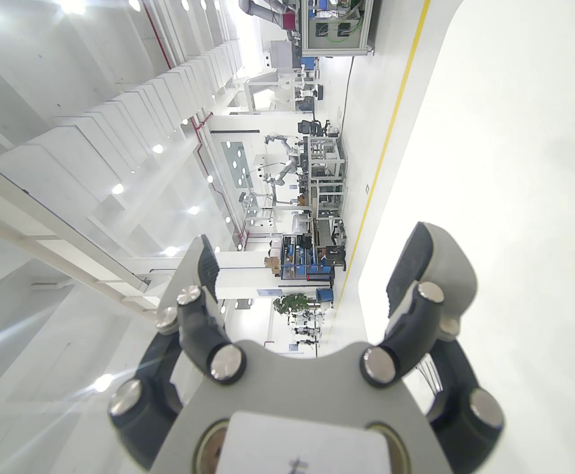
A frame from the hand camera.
Along the camera's viewing axis, the spot at pixel [124, 173] is 3.18 m out.
Of the spot at pixel [161, 181] and the spot at pixel [394, 261], the lower depth value goes to the spot at pixel [394, 261].
The camera's distance to the spot at pixel [131, 345] comes out to 4.35 m.
The distance between the lens and the spot at pixel [101, 328] is 3.83 m.
Between the spot at pixel [302, 261] and the spot at pixel [351, 294], the more distant from the lens is the spot at pixel [302, 261].
Measured in 3D, the distance from the spot at pixel [124, 173] to the spot at pixel [131, 345] is 3.75 m.
